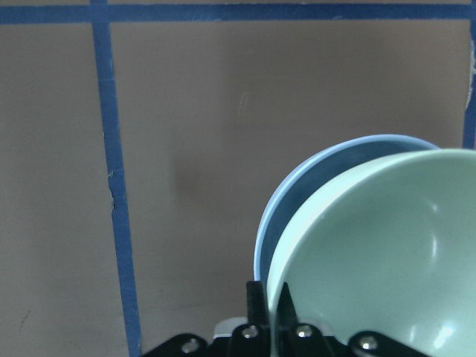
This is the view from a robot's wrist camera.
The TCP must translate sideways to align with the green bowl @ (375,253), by 6.1 centimetres to the right.
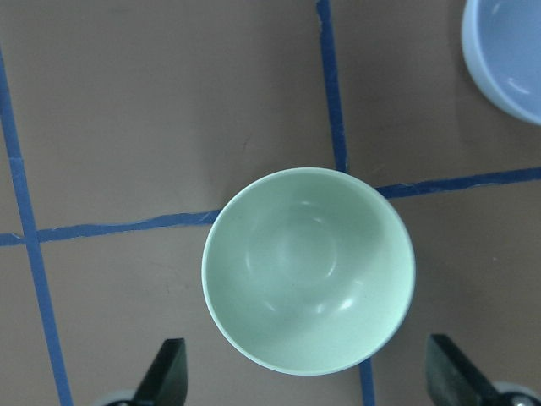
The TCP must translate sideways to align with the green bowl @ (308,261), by 1.4 centimetres to the right.
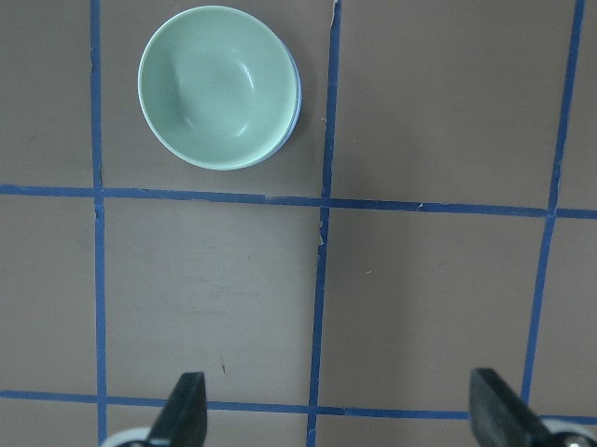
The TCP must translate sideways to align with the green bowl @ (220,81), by 9.5 centimetres to the left.
